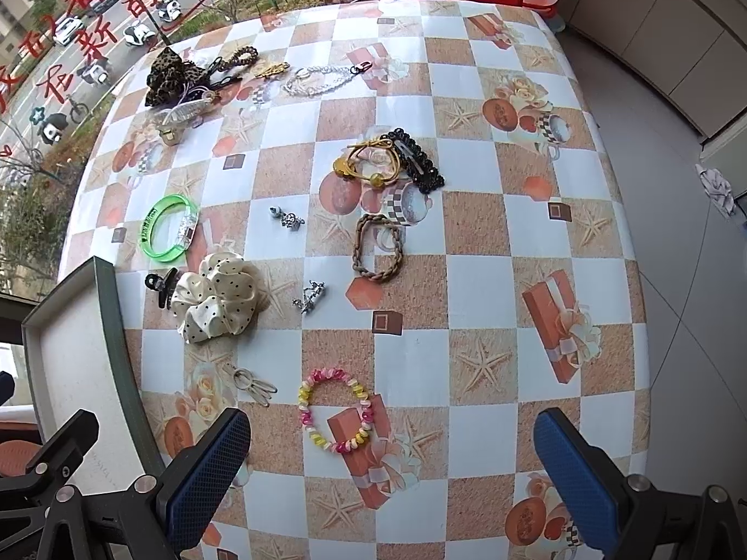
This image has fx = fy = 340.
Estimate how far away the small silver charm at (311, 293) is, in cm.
30.1
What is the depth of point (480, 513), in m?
0.26
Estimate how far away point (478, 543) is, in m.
0.26
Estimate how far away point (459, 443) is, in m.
0.27
